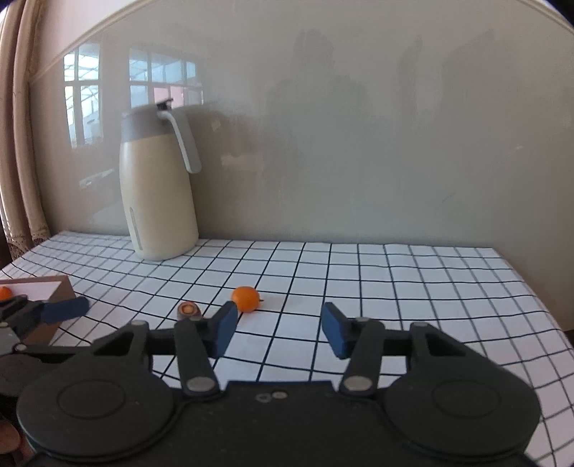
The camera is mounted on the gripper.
Input: To guard the small orange fruit at pixel (246, 297) against a sideways collision with the grey lid, on which side of the small orange fruit at pixel (246, 297) should a bumper go, left or right?
Output: left
Input: From a fixed spot the same distance from both, which of the cream thermos jug or the small orange fruit at pixel (246, 297) would need less zoom to fill the frame?
Output: the cream thermos jug
Input: Reading the objects left to right like words in a sentence, does the small orange fruit at pixel (246, 297) come before or after the grey lid?
Output: after
Input: Scanned at equal distance, which of the small orange fruit at pixel (246, 297) or the cream thermos jug would fill fewer pixels of a time-of-flight sensor's image?
Output: the small orange fruit
Input: Rejecting the object shown lower in the frame, which of the cream thermos jug or the small orange fruit at pixel (246, 297) would be chosen?
Output: the cream thermos jug
